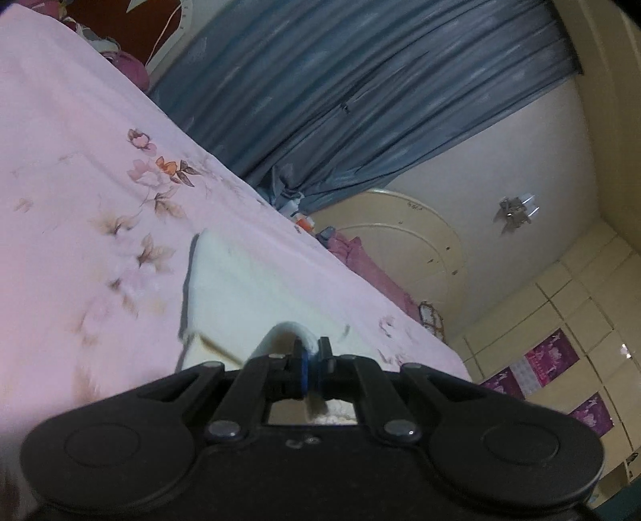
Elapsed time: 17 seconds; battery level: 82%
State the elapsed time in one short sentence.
The elapsed time is 17 seconds.

At what distance from the camera does the round cream panel @ column 405, row 240 appear? Round it.
2.0 m

How far back from the lens is the small pale cream cloth @ column 244, row 292? Round it.
0.3 m

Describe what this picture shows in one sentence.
A black gripper holds part of a pale cloth lying on a pink flower-patterned bed, with a blue curtain, a rounded cream headboard and cream cupboards in the background.

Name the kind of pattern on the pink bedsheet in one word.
Floral

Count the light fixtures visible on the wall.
One light fixture

